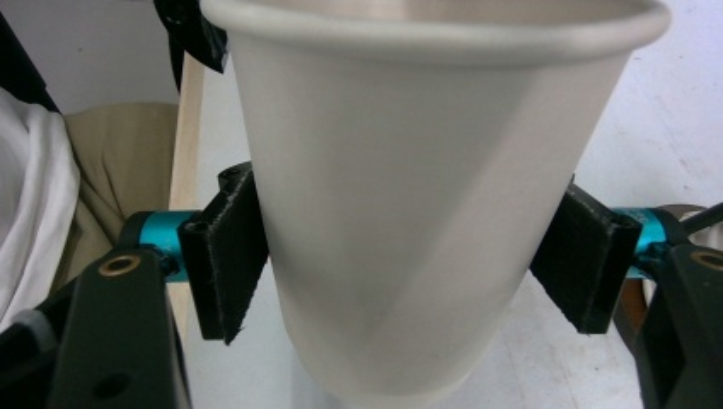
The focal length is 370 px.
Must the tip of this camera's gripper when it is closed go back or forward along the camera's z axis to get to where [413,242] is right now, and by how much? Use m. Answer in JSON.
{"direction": "back", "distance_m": 0.050}

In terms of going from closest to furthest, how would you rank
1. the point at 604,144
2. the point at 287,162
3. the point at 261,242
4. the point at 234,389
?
the point at 287,162, the point at 261,242, the point at 234,389, the point at 604,144

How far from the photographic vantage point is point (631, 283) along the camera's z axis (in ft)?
0.590

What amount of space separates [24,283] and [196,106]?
0.469 feet

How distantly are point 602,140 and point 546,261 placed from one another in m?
0.191

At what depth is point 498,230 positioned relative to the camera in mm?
63

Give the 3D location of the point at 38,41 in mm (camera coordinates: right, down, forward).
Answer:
(-878, -441, 1003)

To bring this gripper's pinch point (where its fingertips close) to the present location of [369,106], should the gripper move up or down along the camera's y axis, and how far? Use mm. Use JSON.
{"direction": "up", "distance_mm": 19}

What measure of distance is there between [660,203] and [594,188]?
4.1cm

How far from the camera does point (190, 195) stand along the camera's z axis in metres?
0.191

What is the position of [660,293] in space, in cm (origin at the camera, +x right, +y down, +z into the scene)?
(5.3, 1.6, 6.5)

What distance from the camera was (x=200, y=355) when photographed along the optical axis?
15.6 centimetres

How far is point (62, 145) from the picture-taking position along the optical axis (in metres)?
0.268

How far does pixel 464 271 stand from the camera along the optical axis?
68mm

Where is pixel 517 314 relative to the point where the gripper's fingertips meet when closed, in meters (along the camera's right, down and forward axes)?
(0.067, 0.047, 0.066)

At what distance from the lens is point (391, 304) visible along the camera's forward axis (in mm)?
72

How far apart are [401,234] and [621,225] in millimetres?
42

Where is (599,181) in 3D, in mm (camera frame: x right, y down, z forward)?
(142, -13, 220)

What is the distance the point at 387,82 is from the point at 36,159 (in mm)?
299

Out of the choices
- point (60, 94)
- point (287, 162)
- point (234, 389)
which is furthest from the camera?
point (60, 94)

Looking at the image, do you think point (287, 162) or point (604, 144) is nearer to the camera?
point (287, 162)

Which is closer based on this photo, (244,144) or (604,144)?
(244,144)

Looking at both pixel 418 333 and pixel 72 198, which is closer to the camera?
pixel 418 333

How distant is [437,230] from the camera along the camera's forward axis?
0.200 feet

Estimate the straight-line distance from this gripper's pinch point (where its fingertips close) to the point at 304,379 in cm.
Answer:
8.7

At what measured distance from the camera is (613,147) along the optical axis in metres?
0.234

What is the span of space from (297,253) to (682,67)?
0.348m
